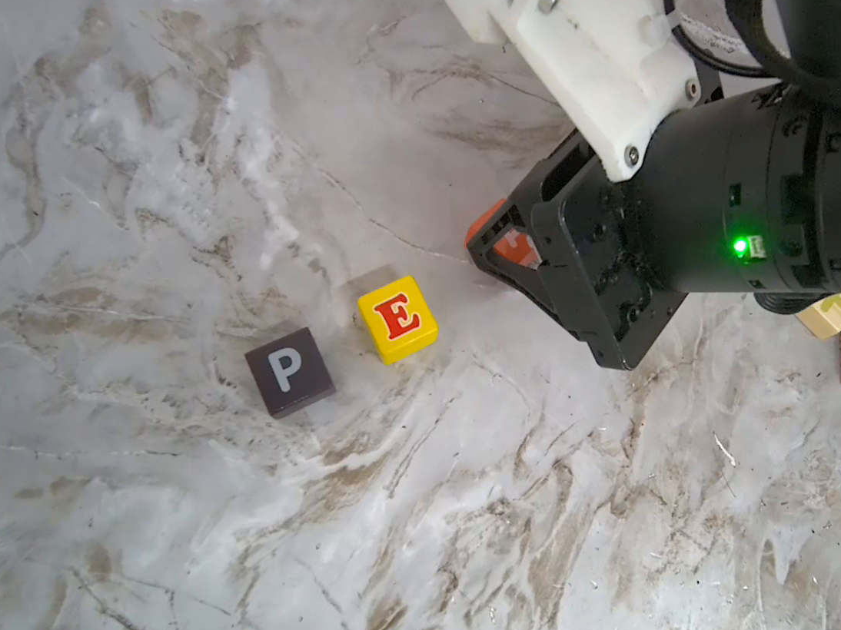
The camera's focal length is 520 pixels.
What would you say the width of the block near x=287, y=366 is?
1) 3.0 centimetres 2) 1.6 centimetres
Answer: 1
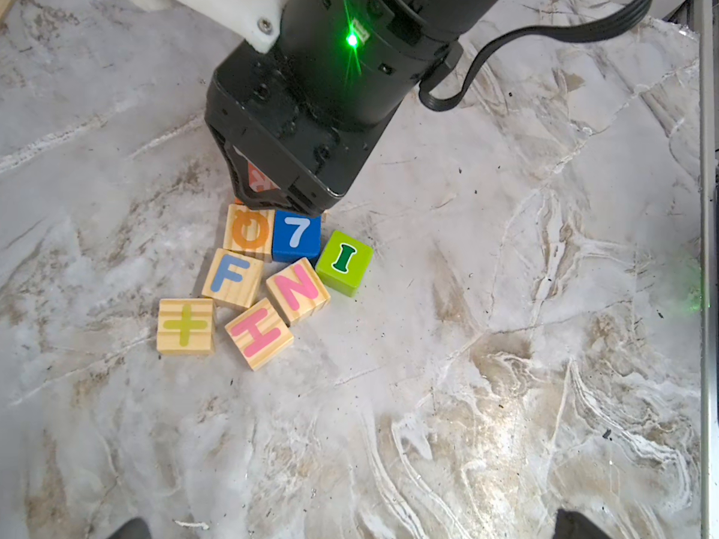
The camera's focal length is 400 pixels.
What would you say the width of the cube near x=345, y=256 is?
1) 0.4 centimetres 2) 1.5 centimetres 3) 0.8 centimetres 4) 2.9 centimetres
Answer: 4
